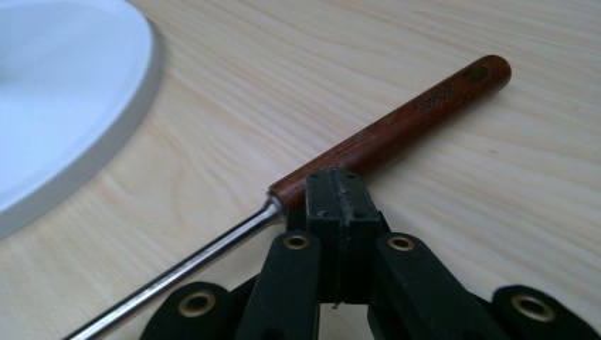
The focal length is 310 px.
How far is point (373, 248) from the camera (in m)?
0.07
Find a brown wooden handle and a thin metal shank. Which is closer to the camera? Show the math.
Brown wooden handle: pixel (384, 140), depth ~ 12.6 cm
Thin metal shank: pixel (270, 214), depth ~ 9.7 cm
Depths: 9.7 < 12.6
Answer: thin metal shank
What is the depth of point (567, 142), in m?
0.13
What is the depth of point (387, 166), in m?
0.13
